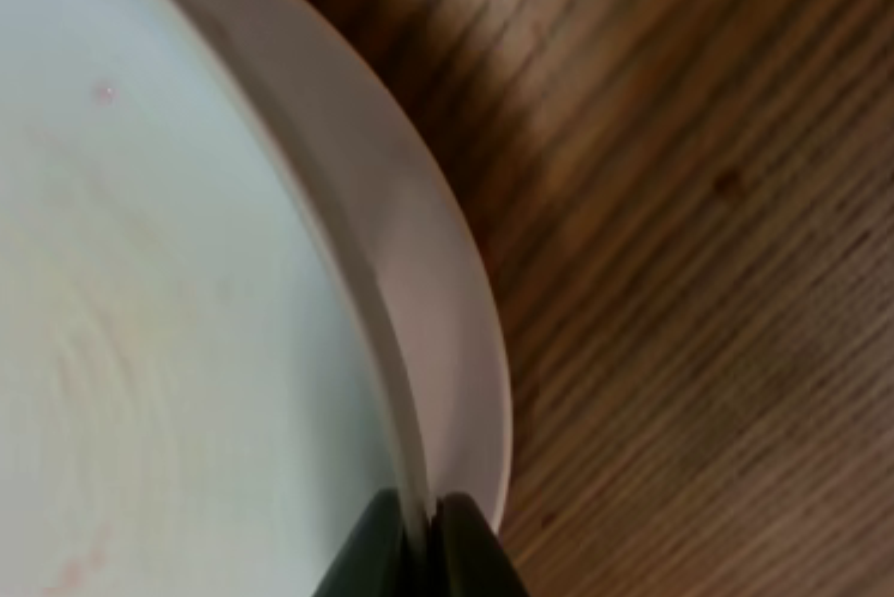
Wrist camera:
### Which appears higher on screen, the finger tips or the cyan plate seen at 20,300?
the cyan plate seen at 20,300

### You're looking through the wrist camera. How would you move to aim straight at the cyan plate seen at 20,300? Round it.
left: 7cm and up: 1cm

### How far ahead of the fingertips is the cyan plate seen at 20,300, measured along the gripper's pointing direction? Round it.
5cm

